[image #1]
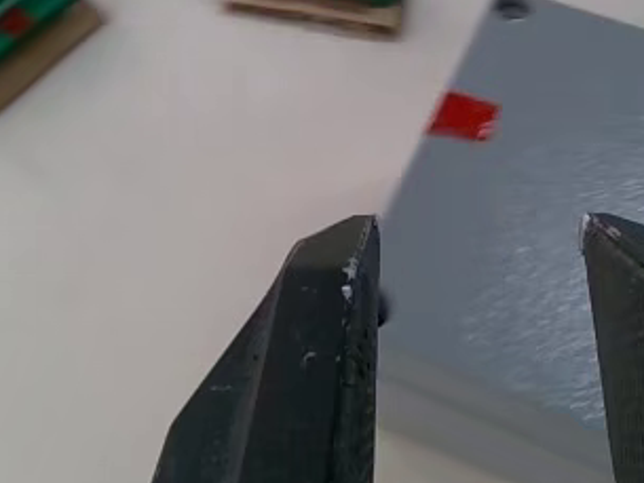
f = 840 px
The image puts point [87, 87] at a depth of 22.8 centimetres.
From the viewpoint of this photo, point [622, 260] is 8.4 centimetres away.
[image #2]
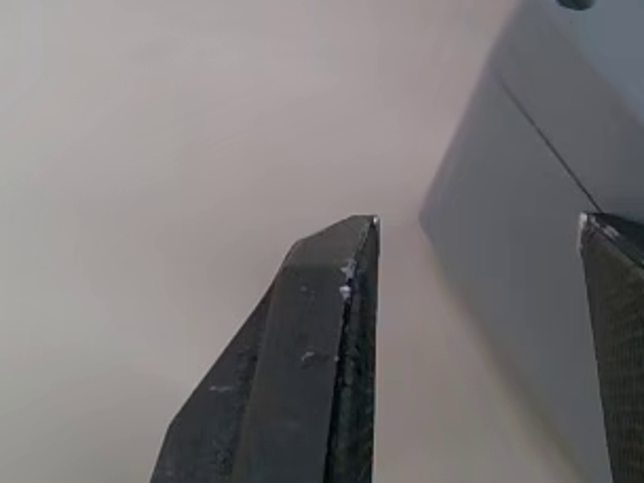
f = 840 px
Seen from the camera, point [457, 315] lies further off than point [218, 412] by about 7.4 centimetres.
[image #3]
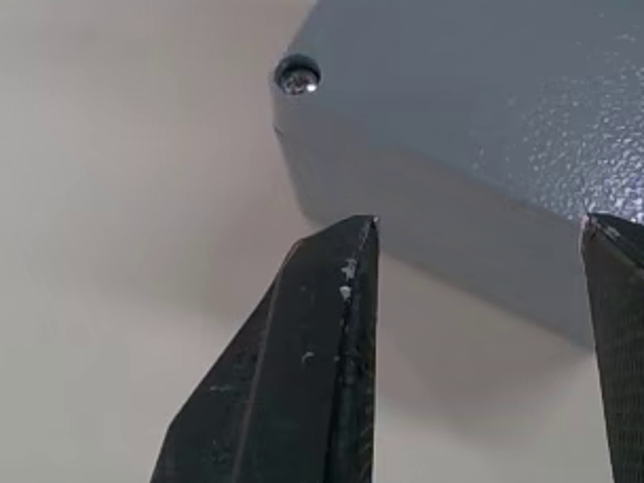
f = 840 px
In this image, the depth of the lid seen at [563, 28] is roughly 13.9 centimetres.
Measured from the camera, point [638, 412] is 7.7 centimetres away.
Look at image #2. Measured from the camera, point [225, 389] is 7.0 centimetres away.
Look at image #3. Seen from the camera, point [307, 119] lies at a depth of 13.9 centimetres.
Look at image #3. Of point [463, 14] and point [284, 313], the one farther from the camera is point [463, 14].
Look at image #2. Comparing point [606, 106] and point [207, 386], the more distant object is point [606, 106].
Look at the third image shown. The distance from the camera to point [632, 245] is 8.4 centimetres.
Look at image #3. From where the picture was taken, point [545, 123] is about 13.3 centimetres away.
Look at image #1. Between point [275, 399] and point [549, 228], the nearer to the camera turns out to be point [275, 399].
